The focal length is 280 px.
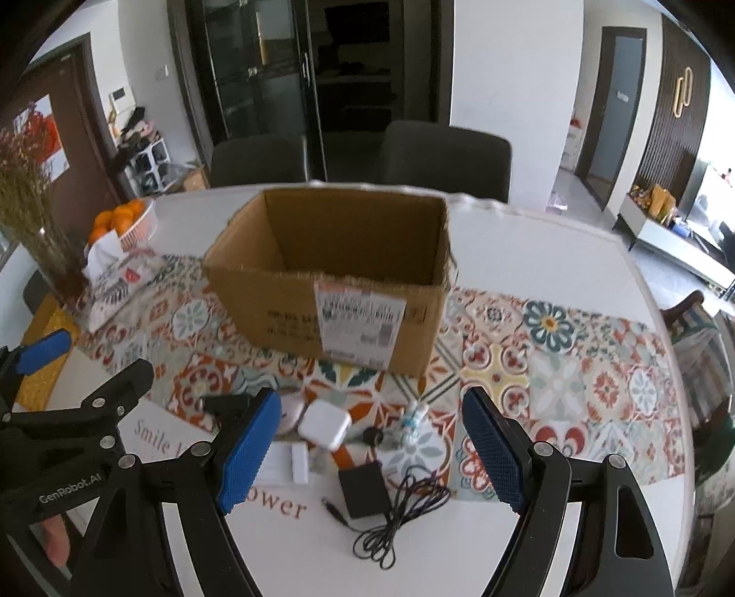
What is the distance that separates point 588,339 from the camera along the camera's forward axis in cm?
33.9

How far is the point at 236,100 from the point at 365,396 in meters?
1.903

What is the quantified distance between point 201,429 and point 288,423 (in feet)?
0.428

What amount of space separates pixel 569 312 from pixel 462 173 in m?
0.504

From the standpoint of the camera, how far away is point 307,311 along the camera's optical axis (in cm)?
26.8

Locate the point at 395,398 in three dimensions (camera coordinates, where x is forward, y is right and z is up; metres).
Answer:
(0.310, 0.032, -0.114)

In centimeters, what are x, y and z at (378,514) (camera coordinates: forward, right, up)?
(20.6, 1.0, -19.7)

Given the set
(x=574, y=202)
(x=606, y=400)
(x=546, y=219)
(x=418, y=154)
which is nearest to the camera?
(x=606, y=400)

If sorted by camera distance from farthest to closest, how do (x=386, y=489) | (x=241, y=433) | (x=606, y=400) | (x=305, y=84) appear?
(x=305, y=84), (x=606, y=400), (x=386, y=489), (x=241, y=433)

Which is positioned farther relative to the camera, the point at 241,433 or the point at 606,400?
the point at 606,400

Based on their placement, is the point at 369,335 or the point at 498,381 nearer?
the point at 369,335

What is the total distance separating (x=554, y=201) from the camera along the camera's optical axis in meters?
1.543

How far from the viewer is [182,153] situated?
152.9 centimetres

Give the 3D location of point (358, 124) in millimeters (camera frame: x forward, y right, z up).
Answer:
(2994, -120, 2117)

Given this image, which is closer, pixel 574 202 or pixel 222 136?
pixel 222 136

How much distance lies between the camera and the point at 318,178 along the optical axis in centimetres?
170.0

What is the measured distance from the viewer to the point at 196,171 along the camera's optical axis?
5.161 feet

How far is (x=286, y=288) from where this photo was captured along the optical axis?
246 mm

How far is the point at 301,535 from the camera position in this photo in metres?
0.208

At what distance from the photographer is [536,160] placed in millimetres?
1153

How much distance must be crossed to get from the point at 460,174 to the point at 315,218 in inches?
21.20

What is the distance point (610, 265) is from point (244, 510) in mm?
760

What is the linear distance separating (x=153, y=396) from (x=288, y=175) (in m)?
0.636
